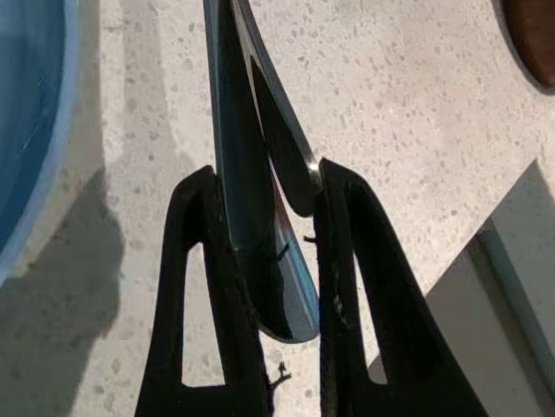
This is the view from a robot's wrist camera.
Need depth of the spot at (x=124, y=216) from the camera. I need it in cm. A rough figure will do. 14 centimetres
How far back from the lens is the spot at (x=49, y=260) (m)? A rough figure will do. 0.13 metres
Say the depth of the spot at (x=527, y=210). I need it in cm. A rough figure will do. 35 centimetres
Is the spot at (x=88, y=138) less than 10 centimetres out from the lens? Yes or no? no
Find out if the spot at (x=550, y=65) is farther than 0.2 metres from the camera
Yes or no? yes
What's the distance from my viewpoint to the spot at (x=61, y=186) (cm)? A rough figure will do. 13 centimetres
